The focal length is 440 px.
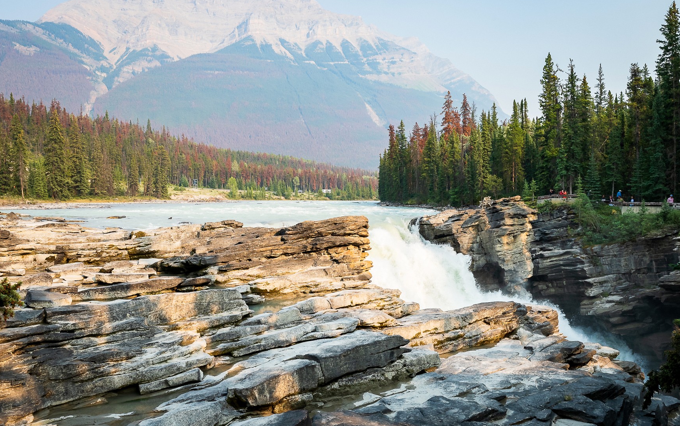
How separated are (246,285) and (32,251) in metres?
10.9

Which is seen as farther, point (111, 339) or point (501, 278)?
point (501, 278)

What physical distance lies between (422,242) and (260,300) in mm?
24768

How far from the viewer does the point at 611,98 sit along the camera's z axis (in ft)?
239

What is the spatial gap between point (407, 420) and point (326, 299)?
8570 mm

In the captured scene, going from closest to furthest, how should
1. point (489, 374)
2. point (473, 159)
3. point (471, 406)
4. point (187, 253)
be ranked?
point (471, 406), point (489, 374), point (187, 253), point (473, 159)

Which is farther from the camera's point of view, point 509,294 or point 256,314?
point 509,294

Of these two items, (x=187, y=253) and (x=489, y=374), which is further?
(x=187, y=253)

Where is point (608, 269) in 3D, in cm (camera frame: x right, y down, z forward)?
(2294, 487, 3712)

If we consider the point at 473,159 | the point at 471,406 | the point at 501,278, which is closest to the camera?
the point at 471,406

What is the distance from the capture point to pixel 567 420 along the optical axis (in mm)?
11880

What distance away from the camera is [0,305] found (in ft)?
22.8

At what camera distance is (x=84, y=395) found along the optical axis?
11691 millimetres

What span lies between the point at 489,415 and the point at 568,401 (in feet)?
9.40

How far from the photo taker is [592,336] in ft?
122

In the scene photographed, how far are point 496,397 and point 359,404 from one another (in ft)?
12.8

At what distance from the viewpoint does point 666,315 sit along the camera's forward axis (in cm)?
3383

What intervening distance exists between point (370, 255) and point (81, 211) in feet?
182

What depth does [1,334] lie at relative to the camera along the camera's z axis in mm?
11544

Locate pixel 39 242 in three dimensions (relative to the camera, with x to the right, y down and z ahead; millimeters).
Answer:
(-15388, 1492, 22473)

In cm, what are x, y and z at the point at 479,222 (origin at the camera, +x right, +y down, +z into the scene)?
(1385, 98, 4305)

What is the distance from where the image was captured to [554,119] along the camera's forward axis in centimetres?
6152

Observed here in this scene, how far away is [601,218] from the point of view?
3960cm
